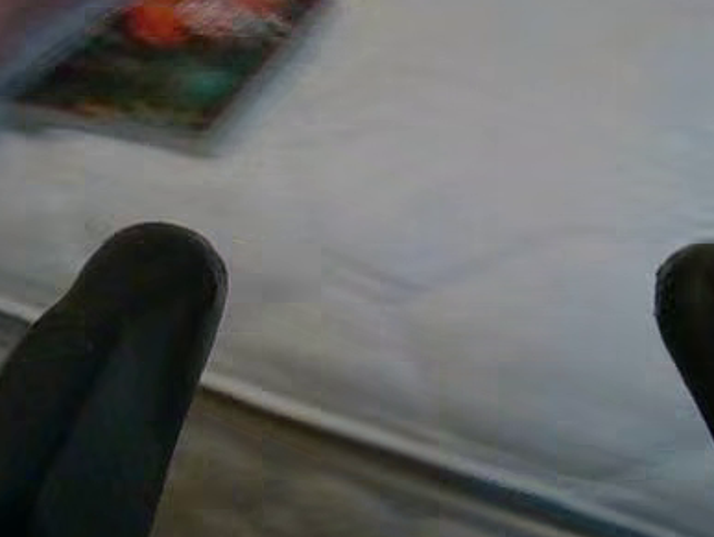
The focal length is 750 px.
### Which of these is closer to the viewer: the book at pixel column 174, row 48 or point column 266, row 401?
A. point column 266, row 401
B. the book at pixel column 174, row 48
A. point column 266, row 401

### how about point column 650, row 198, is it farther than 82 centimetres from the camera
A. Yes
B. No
B. No

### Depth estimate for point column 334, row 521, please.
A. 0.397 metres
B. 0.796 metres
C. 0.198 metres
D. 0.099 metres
A. 0.397 metres

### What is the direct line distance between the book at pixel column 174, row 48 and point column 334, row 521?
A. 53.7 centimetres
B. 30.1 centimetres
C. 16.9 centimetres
B. 30.1 centimetres

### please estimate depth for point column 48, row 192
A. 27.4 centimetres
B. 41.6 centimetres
B. 41.6 centimetres

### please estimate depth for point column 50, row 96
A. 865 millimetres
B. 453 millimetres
B. 453 millimetres

